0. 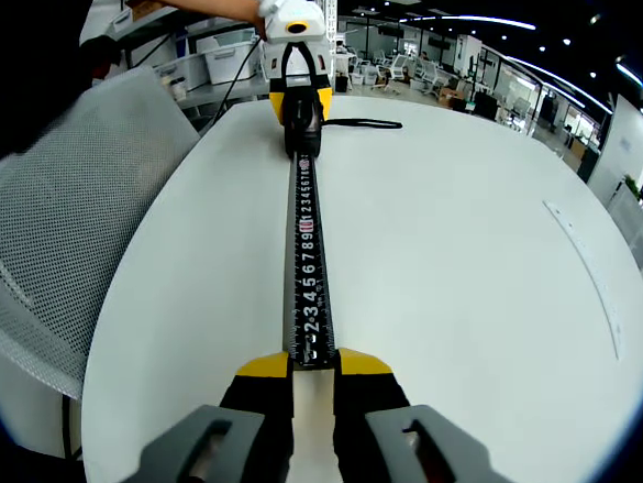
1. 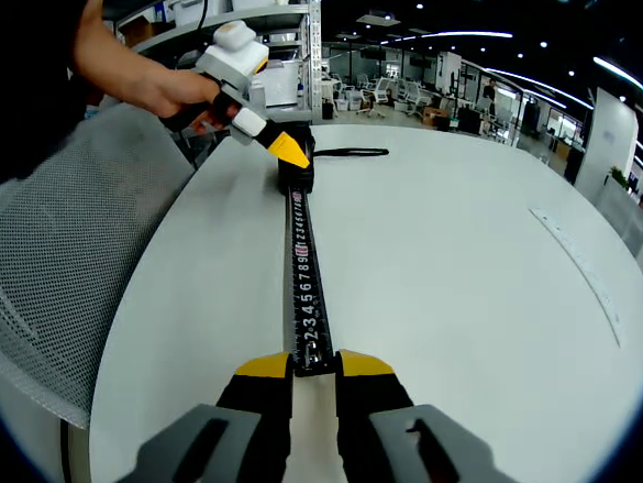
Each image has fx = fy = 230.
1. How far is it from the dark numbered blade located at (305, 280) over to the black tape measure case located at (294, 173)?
16 centimetres
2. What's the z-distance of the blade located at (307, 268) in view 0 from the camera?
15 centimetres
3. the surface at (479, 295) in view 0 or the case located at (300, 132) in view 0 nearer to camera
The surface at (479, 295) in view 0
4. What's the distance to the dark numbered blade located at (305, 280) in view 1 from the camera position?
17 centimetres
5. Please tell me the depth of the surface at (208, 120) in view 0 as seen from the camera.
128 centimetres
